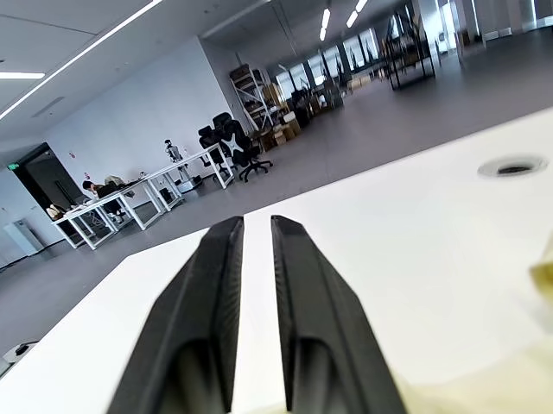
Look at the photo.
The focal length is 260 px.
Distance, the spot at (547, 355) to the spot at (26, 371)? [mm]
~646mm
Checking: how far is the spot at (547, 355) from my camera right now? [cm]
~13.2cm
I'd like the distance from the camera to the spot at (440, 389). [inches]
~5.6in
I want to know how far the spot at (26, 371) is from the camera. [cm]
~42.0cm
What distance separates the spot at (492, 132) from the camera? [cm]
~43.6cm
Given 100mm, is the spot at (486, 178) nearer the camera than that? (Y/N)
N
